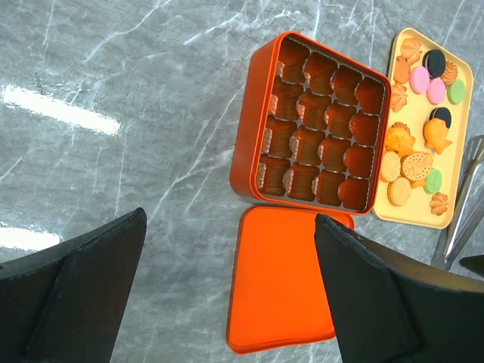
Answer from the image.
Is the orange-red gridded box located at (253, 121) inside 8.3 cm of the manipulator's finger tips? no
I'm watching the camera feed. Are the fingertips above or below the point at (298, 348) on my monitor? above
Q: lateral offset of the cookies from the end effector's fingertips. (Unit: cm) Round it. right: 29 cm
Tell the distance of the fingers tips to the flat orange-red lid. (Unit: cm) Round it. approximately 28 cm
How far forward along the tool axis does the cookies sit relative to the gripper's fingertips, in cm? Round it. approximately 25 cm
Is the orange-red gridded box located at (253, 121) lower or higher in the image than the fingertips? higher
